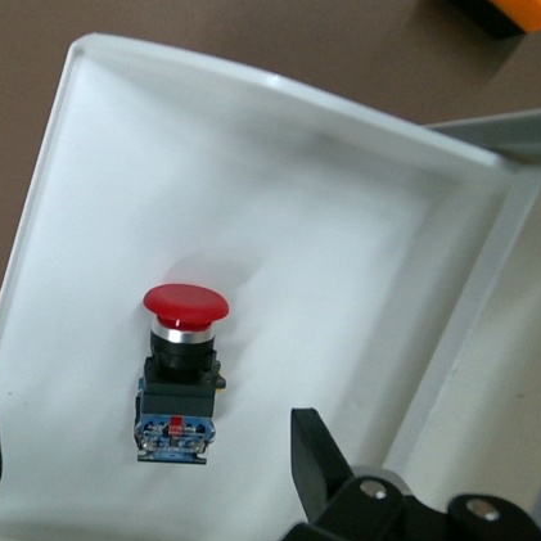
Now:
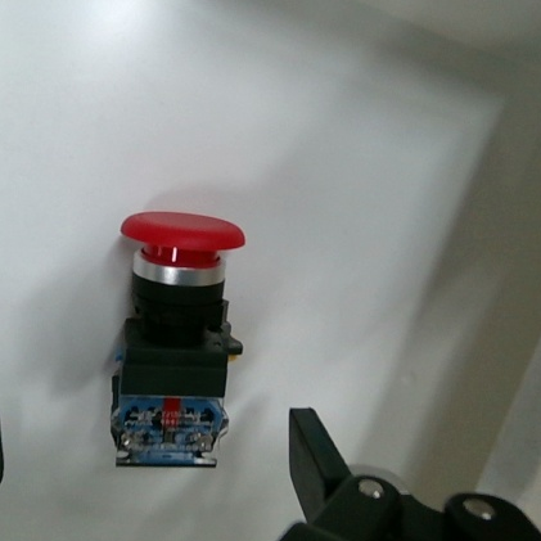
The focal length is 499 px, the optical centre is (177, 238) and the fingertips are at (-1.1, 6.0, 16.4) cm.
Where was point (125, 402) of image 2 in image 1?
[144, 418]
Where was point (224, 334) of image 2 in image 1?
[213, 373]
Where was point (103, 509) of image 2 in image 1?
[127, 490]
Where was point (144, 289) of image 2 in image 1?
[158, 343]
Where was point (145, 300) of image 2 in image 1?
[158, 350]
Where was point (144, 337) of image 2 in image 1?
[158, 374]
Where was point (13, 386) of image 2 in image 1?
[65, 401]
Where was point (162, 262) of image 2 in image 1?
[170, 326]
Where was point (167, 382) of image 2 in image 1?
[173, 407]
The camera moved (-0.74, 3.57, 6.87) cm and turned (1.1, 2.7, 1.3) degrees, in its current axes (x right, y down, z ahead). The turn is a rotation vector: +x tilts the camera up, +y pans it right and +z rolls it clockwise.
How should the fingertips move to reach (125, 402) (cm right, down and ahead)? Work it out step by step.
Same point in image 1: (144, 418)
Lens distortion: small
Corrected for the turn = (144, 418) rotated by (-1.1, -2.7, -1.3) degrees = (124, 431)
Shift in y = 431 - 402 = 29 px
Pixels from centre = 431 - 238 = 193 px
Depth = (focal length * move down - pixels from centre * move ahead) / shift = (499 * 3.57 - 193 * 6.87) / 29 = (1781.43 - 1325.91) / 29 = 455.52 / 29 = 15.7 cm
Right of the camera = (x - centre x) * depth / focal length = (125 - 177) * 15.7 / 499 = -1.6 cm
Down from the camera = (y - centre y) * depth / focal length = (402 - 238) * 15.7 / 499 = 5.2 cm
From the fingertips = (right, down, depth) - fingertips = (-1.6, 5.2, 15.7) - (-1.1, 6.0, 16.4) = (-0.5, -0.8, -0.7) cm
Between the fingers? yes
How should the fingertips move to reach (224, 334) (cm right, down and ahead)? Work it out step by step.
Same point in image 1: (213, 373)
Lens distortion: small
Corrected for the turn = (213, 373) rotated by (-1.1, -2.7, -1.3) degrees = (193, 382)
Shift in y = 382 - 334 = 48 px
Pixels from centre = 382 - 238 = 144 px
Depth = (focal length * move down - pixels from centre * move ahead) / shift = (499 * 3.57 - 144 * 6.87) / 48 = (1781.43 - 989.28) / 48 = 792.15 / 48 = 16.5 cm
Right of the camera = (x - centre x) * depth / focal length = (224 - 177) * 16.5 / 499 = 1.6 cm
Down from the camera = (y - centre y) * depth / focal length = (334 - 238) * 16.5 / 499 = 3.2 cm
From the fingertips = (right, down, depth) - fingertips = (1.6, 3.2, 16.5) - (-1.1, 6.0, 16.4) = (2.7, -2.8, 0.1) cm
Between the fingers? no
